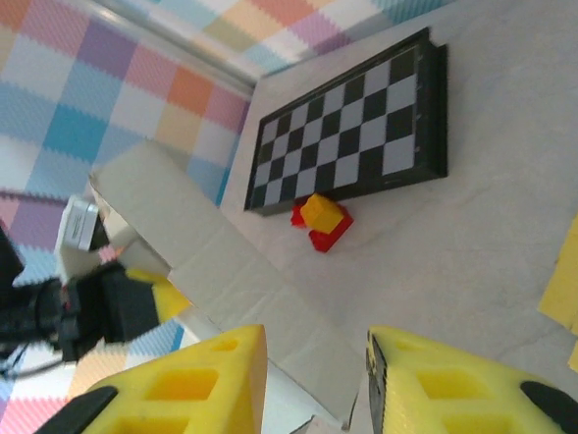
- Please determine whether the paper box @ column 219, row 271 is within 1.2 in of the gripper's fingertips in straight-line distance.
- No
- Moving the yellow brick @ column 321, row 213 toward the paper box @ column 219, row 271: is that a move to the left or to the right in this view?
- Left
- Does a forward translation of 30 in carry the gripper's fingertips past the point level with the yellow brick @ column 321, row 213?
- Yes
